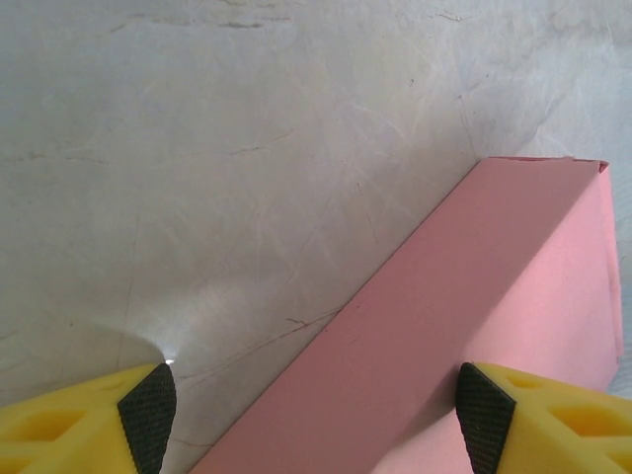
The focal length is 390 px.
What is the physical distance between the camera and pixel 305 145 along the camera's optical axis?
0.102 metres

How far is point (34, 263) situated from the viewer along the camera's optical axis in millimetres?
73

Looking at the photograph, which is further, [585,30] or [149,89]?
[585,30]

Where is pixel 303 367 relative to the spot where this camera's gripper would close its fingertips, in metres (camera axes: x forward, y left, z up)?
(0.017, 0.003, -0.002)

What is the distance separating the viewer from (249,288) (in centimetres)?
10.2

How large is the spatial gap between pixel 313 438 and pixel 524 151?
0.468ft

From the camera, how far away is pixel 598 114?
0.195m

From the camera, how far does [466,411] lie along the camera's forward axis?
88 mm

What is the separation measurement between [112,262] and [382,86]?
3.35 inches

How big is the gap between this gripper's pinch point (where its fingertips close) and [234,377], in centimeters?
2.5

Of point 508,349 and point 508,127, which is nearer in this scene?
point 508,349

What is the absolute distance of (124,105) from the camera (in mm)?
76

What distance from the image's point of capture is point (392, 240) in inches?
5.06

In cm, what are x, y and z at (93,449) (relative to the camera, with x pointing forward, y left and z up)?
(6.1, 3.5, -3.4)

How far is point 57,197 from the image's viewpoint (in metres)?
0.073

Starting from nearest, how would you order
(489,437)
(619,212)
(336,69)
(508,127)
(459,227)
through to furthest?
(489,437) < (336,69) < (459,227) < (508,127) < (619,212)

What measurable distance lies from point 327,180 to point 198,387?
0.212ft

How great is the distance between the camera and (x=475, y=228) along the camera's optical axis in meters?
0.121

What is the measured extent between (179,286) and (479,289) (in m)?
0.078

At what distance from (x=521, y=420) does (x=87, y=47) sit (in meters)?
0.102

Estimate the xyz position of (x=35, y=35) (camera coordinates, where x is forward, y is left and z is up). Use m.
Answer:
(0.066, 0.047, 0.035)

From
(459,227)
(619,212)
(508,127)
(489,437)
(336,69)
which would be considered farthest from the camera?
(619,212)

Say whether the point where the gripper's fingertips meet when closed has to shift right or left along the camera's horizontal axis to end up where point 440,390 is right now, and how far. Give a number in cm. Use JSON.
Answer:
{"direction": "right", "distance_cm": 3.1}

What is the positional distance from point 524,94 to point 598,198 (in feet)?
0.185

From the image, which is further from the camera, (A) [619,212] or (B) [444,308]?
(A) [619,212]

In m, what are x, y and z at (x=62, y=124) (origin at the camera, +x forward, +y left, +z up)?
(0.071, 0.046, 0.021)

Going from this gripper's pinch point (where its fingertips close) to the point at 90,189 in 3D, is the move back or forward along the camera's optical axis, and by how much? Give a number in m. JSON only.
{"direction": "back", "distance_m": 0.017}
